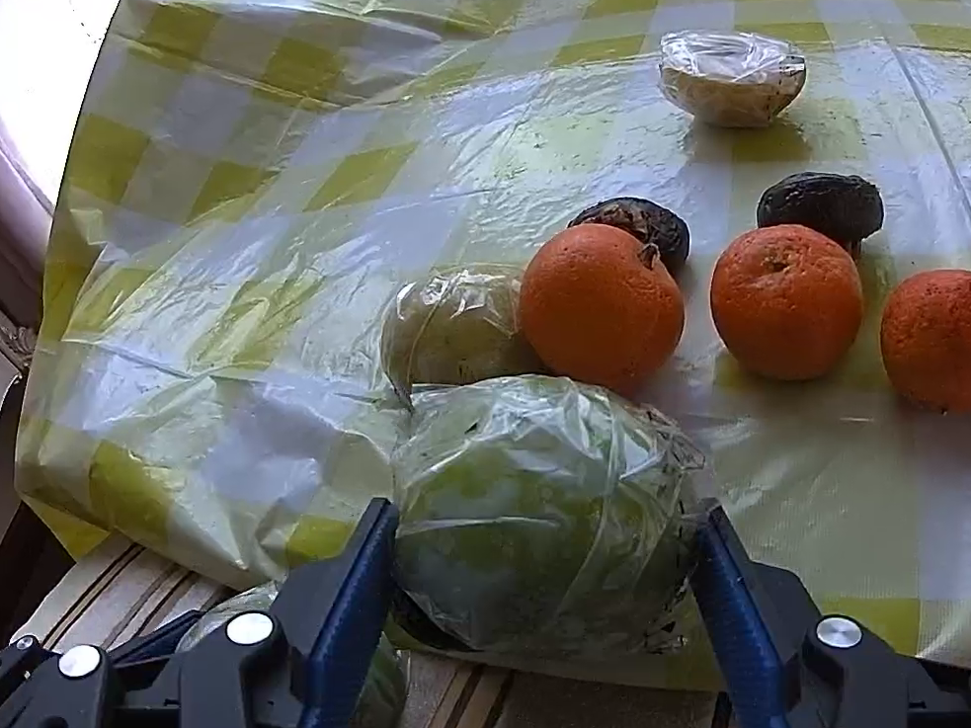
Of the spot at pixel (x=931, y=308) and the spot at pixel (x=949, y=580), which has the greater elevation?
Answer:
The spot at pixel (x=931, y=308)
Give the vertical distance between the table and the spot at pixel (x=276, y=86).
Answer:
1.6 in
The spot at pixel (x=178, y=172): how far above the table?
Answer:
1.4 in
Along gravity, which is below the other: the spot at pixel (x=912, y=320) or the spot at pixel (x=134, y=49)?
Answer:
The spot at pixel (x=912, y=320)
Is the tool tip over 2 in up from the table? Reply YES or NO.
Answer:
NO
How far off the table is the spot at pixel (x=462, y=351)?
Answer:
0.8 in
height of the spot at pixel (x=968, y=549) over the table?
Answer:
0.0 in
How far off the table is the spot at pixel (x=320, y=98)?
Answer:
0.7 in
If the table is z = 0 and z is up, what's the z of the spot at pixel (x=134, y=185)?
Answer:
1.9 in
